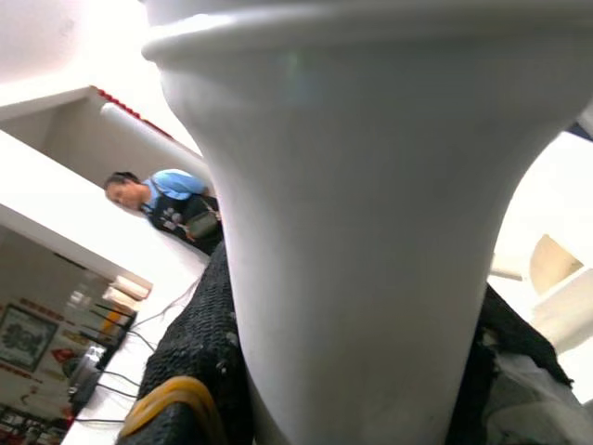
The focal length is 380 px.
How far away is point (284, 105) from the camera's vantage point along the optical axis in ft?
0.154

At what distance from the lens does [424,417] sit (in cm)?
5.8

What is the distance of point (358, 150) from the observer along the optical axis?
0.048m

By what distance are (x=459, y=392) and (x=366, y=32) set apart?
0.056 metres

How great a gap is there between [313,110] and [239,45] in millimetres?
12

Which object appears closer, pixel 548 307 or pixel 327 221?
pixel 327 221

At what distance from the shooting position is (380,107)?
45 millimetres

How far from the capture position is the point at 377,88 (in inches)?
1.75

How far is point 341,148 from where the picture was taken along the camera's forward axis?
4.8 cm

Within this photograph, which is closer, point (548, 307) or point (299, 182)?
point (299, 182)

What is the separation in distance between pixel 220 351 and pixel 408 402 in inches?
1.14

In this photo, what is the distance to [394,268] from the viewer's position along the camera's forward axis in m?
0.056

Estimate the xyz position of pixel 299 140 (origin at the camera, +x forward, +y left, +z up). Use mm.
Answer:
(49, 0, 11)

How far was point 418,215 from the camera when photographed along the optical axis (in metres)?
0.052

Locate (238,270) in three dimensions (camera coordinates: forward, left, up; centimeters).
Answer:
(5.8, 0.9, -0.7)

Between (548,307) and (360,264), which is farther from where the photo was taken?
(548,307)

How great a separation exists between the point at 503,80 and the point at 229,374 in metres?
0.054

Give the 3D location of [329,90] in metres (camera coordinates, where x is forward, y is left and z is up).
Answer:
(0.045, -0.004, 0.016)

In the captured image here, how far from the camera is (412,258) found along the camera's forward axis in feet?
0.182
